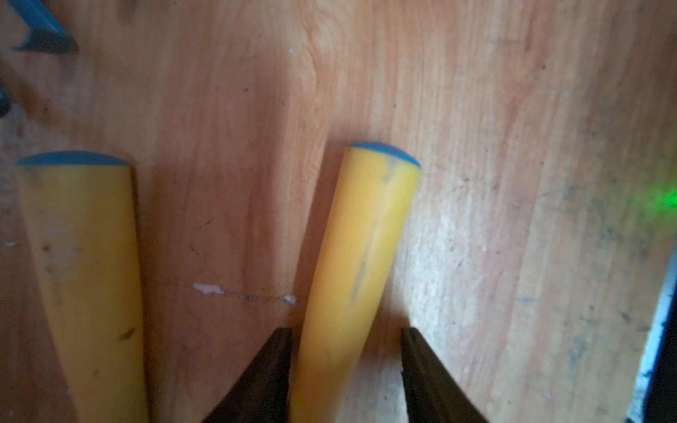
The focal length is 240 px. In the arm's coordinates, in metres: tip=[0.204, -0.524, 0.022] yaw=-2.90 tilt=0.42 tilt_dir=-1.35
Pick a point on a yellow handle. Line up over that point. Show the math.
Yellow handle: pixel (74, 185)
Spot straight below the gripper: (342, 338)
Error right in the picture: about -0.077 m
Error up in the picture: about 0.058 m
Picture right, in the arm's axes = (cos(yaw), sin(yaw)) = (cos(-2.90), sin(-2.90)) = (-0.971, -0.239)
Picture up, in the arm's axes = (-sin(yaw), cos(yaw)) = (0.239, -0.971)
Move = error right * picture right + error up * picture up = -0.077 * (-0.971, -0.239) + 0.058 * (0.239, -0.971) = (0.089, -0.038) m
Target = tip + move = (0.204, -0.524) + (0.089, -0.038) = (0.293, -0.562) m
Distance to move = sqrt(0.089^2 + (-0.038)^2) = 0.097 m
Lined up before the move (within 0.02 m)? 0.097 >= 0.02, so no
